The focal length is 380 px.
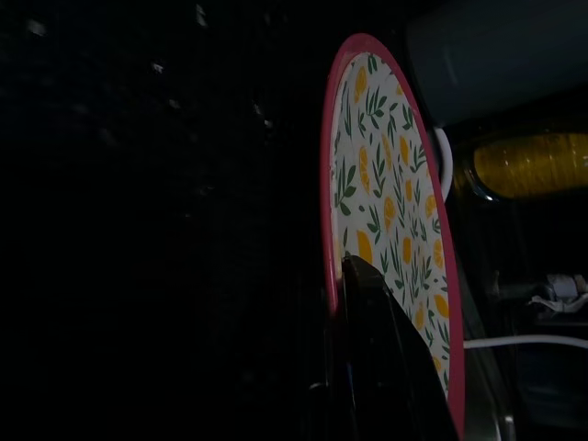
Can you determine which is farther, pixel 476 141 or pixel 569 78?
pixel 476 141

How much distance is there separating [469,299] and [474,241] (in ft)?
0.248

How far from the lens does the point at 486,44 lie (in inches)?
11.81

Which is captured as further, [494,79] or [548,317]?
[548,317]

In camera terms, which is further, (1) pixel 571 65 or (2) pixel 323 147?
(1) pixel 571 65

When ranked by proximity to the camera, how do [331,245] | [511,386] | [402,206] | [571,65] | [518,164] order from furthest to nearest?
1. [511,386]
2. [518,164]
3. [571,65]
4. [402,206]
5. [331,245]

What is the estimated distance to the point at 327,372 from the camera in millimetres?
66

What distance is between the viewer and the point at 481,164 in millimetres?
417

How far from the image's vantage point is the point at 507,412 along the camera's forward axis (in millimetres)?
588

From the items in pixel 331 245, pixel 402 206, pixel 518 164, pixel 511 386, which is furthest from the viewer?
pixel 511 386

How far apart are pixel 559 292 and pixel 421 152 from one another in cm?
39.0

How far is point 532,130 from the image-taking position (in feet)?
1.275

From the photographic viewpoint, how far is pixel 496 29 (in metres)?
0.293

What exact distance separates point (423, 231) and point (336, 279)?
0.514 feet

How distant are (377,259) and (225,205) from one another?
0.285 feet

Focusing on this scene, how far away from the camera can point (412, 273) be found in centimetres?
21.0

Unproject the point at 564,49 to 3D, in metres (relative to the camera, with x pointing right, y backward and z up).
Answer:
(0.198, -0.278, 0.126)

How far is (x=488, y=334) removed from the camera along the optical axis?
511 millimetres

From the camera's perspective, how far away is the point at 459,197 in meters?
0.416

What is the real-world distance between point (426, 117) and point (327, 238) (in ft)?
0.989

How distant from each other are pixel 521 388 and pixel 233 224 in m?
0.674

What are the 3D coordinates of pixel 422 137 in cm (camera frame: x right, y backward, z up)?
(7.9, -23.9, 5.2)

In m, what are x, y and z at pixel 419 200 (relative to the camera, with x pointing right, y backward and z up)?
(0.076, -0.233, 0.012)
